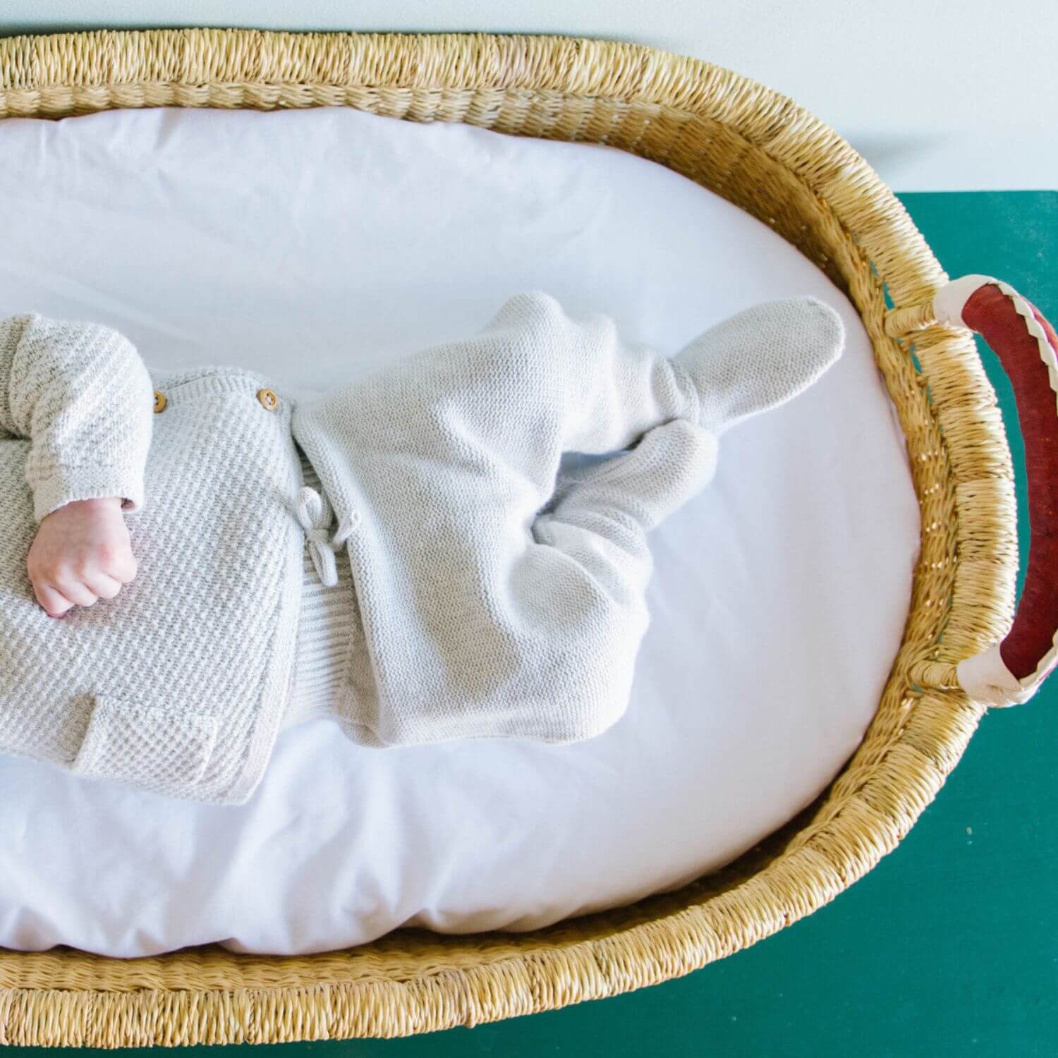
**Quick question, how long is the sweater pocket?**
Taking its longest dimension, the sweater pocket measures about 54 mm.

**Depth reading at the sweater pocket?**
From the look of it, the sweater pocket is 688 mm from the camera.

